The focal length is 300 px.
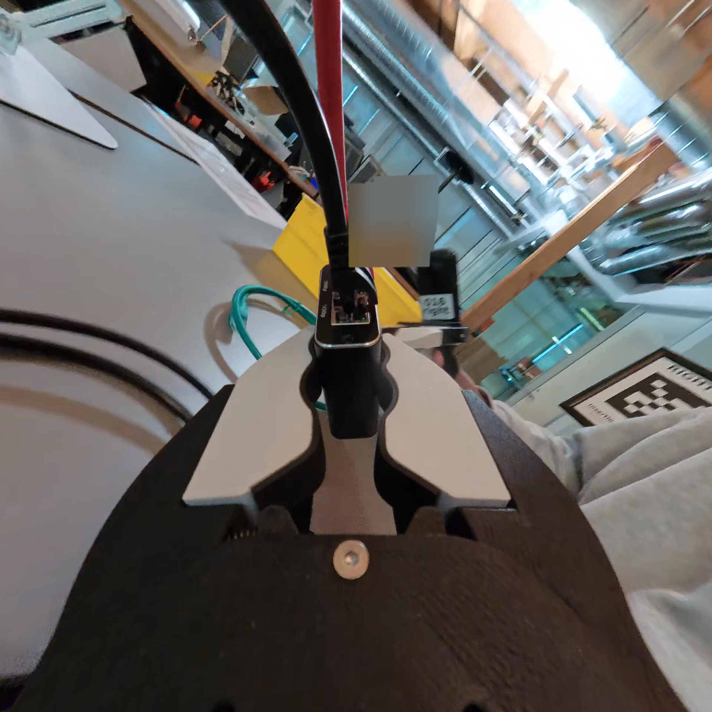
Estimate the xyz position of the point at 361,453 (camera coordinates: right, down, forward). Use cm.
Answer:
(0.5, 8.7, 26.7)

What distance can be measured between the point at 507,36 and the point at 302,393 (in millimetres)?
5352

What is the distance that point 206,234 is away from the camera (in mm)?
352

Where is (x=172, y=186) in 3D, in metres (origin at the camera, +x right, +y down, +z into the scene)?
(-0.232, -0.214, 0.377)

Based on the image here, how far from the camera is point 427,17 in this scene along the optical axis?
4278mm

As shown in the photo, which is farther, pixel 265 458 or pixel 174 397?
pixel 174 397

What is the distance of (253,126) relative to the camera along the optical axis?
2.515 meters

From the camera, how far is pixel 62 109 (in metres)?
0.295

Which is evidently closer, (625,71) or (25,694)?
(25,694)

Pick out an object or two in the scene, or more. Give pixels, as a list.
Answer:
- black cord (308, 127)

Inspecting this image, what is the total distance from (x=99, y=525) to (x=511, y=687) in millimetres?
131

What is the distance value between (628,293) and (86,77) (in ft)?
16.385

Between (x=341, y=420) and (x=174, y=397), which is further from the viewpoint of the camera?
(x=174, y=397)

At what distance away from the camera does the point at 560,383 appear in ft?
11.433

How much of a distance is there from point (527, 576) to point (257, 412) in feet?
0.227

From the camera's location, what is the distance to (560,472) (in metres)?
0.388

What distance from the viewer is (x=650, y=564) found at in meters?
0.244

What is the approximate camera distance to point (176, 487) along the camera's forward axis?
65 mm
